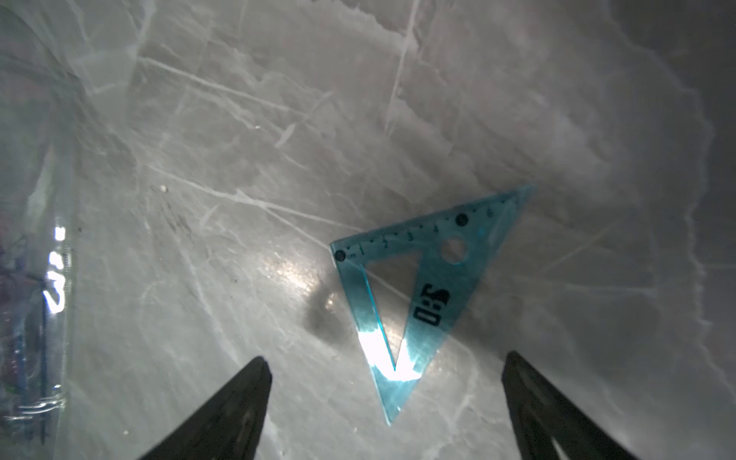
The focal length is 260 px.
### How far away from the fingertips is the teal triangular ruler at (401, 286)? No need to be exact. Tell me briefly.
Right now, the teal triangular ruler at (401, 286) is 0.03 m from the gripper tips.

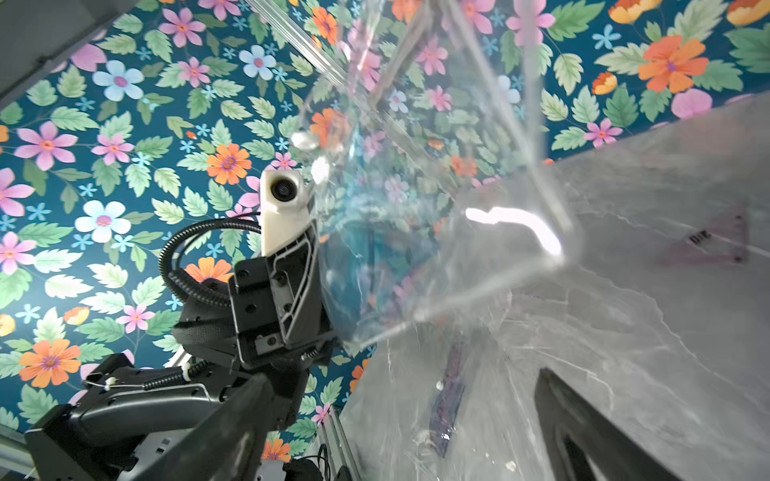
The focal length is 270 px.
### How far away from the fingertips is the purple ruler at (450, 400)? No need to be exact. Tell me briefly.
Right now, the purple ruler at (450, 400) is 0.42 m from the gripper tips.

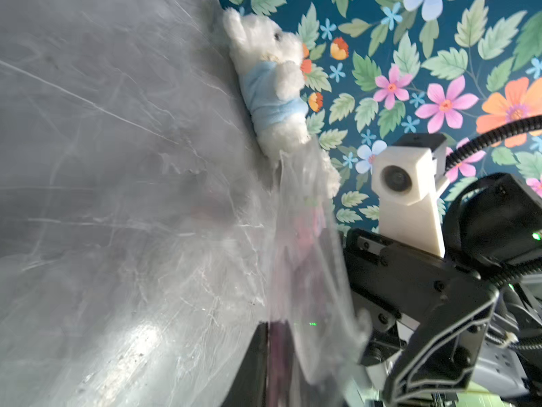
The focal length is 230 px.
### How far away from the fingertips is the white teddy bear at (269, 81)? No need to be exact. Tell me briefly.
Right now, the white teddy bear at (269, 81) is 0.32 m from the gripper tips.

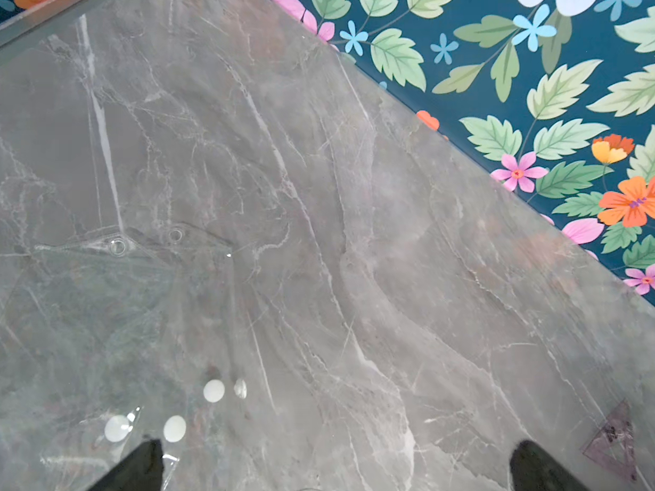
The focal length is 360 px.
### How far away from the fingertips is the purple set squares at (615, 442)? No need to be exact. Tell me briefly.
Right now, the purple set squares at (615, 442) is 0.41 m from the gripper tips.

